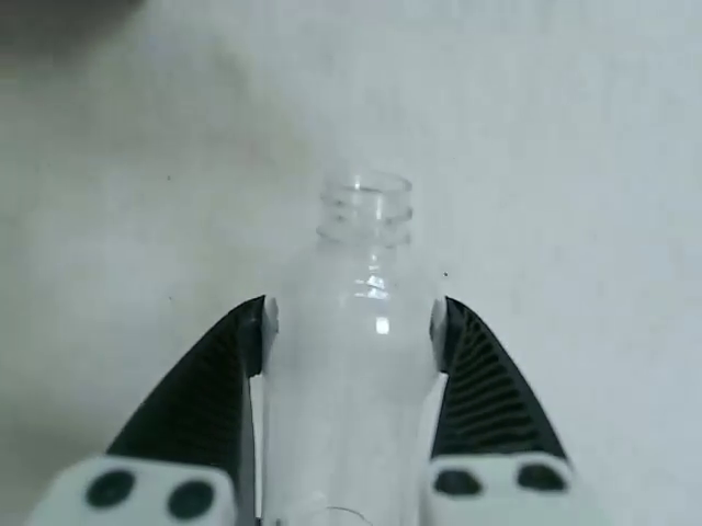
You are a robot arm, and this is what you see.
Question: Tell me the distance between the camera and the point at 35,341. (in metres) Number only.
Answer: 0.188

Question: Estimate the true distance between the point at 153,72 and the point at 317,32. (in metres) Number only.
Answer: 0.057

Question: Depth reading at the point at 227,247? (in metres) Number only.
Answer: 0.181

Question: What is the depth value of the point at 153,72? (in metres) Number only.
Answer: 0.166

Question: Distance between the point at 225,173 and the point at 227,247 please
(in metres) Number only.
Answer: 0.027

